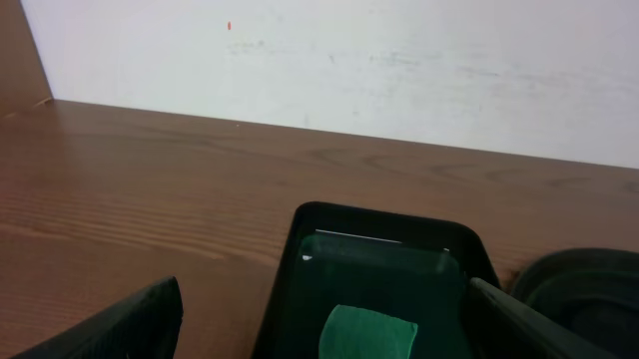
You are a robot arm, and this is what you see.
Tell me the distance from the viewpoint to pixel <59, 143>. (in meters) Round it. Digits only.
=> 0.49
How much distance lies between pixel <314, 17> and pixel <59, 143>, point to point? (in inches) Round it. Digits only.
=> 17
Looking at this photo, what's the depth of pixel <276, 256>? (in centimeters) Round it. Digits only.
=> 33
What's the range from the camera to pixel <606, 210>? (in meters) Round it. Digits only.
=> 0.48
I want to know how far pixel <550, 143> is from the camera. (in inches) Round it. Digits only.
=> 24
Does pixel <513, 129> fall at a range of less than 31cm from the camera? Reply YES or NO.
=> NO
